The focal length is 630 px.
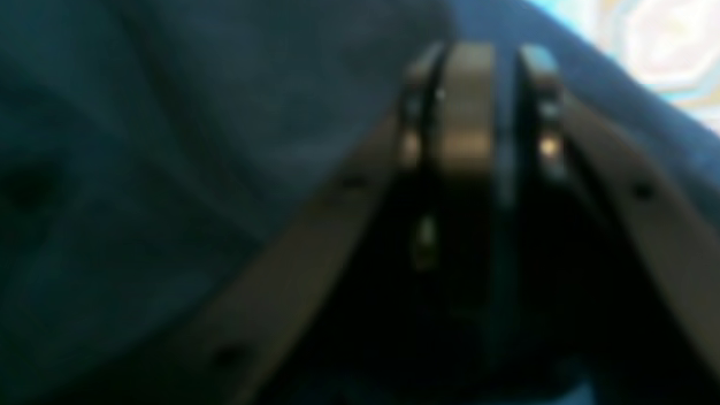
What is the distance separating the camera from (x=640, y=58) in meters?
0.16

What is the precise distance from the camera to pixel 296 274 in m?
0.07

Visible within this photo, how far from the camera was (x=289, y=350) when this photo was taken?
2.46 inches

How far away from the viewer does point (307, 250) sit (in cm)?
7.6

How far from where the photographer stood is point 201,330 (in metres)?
0.07

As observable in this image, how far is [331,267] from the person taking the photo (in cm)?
7.3

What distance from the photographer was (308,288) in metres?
0.07

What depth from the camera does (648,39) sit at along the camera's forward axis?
0.528 ft
